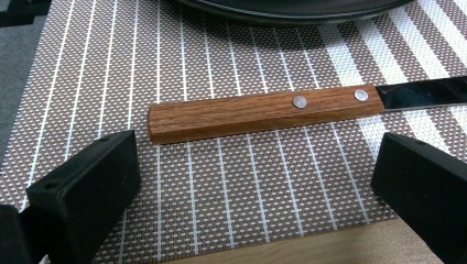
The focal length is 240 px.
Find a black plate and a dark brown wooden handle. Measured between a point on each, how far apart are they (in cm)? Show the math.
Black plate: pixel (274, 12), depth: about 10.1 cm
Dark brown wooden handle: pixel (184, 121), depth: about 9.3 cm
Gap across the image: about 5.9 cm
Depth gap = 10.1 - 9.3 = 0.8 cm
Straight-line distance = sqrt(gap across the image^2 + depth gap^2) = sqrt(5.9^2 + 0.8^2) = 6.0 cm
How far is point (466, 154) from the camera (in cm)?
10.1
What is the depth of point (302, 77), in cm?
11.8
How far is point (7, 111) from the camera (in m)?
0.804
